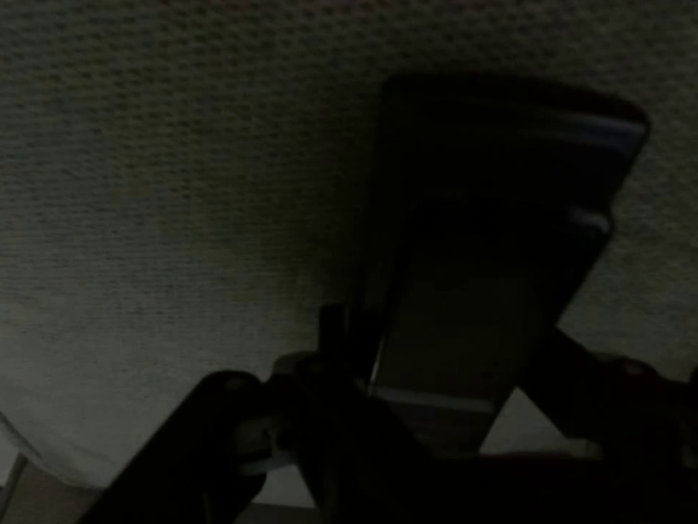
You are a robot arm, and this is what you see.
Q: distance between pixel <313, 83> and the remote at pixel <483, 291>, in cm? Approx. 6.1 cm
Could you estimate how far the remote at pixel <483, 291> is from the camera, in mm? Approx. 123 mm
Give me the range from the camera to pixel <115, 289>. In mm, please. Approx. 180 mm
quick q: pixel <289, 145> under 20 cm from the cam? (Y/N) Y
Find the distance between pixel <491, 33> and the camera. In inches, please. Approx. 4.4 in
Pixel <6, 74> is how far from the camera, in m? Approx. 0.124 m
